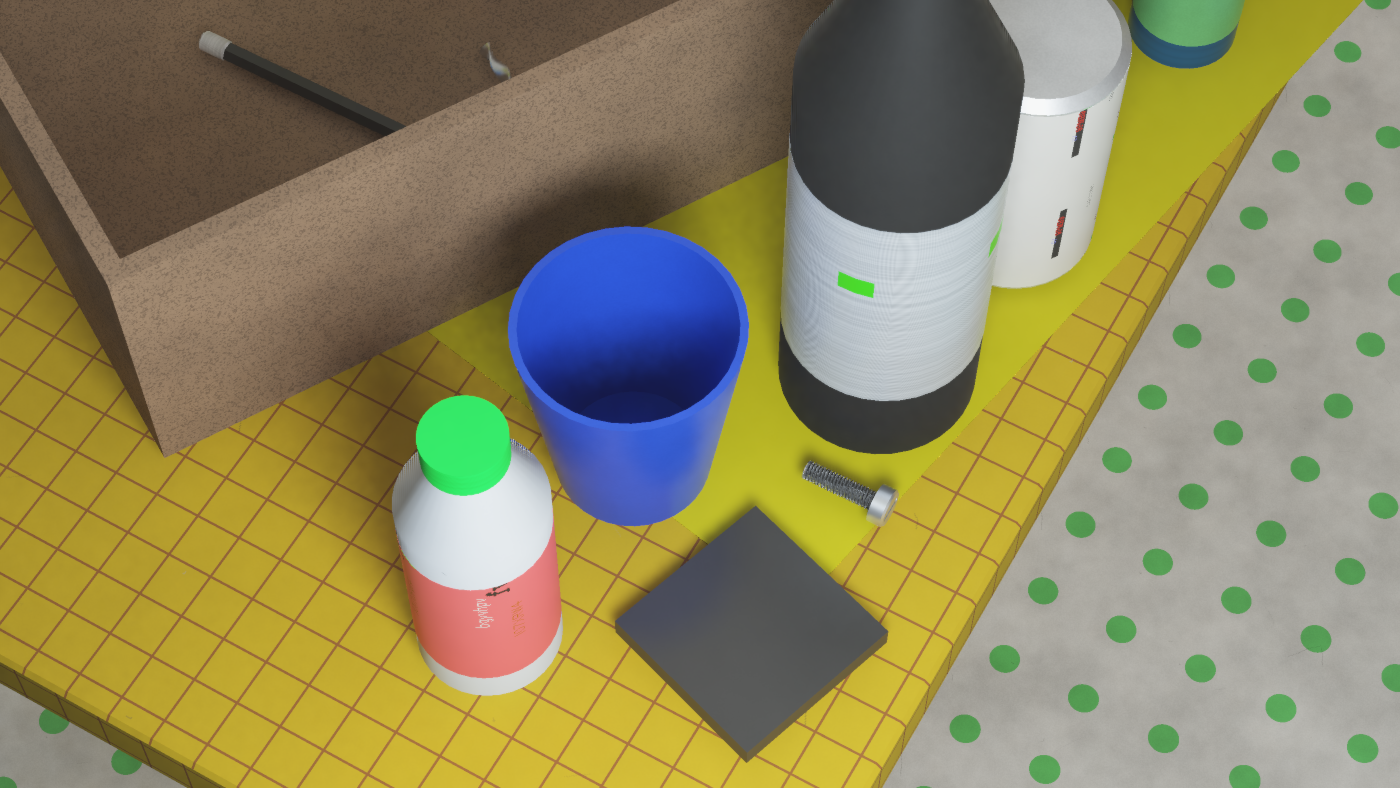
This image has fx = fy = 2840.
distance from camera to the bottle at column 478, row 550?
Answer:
93.1cm
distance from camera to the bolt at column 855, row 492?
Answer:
105.1cm
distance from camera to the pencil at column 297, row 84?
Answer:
114.4cm
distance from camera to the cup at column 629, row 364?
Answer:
106.7cm
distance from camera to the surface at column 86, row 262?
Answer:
99.6cm
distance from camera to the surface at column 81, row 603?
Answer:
103.9cm
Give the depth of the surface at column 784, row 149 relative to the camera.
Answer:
113.5cm
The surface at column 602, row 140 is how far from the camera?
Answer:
105.9cm
